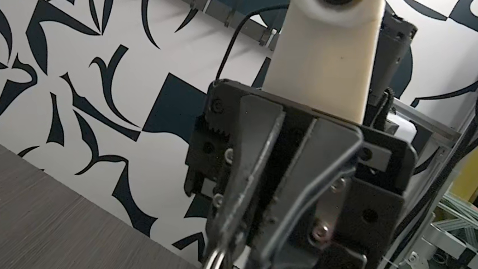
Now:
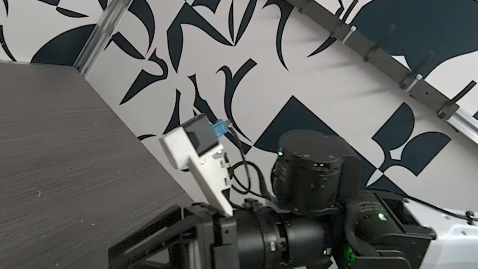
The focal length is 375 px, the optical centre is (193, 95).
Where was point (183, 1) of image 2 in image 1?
out of view
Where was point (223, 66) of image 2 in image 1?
[95, 58]
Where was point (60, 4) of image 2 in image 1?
out of view
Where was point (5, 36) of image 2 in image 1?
out of view
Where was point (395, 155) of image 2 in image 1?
hidden
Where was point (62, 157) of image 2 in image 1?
out of view
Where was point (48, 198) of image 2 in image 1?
out of view
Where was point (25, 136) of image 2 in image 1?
out of view
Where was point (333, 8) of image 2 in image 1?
out of view
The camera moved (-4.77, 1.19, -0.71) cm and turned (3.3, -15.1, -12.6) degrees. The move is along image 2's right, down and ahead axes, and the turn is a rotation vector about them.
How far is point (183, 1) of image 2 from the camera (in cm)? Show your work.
Match in image 1: out of view, so can't triangulate
Depth by eye ≈ 89.5 cm
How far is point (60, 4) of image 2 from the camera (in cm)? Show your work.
Match in image 1: out of view, so can't triangulate
Depth by eye ≈ 83.9 cm
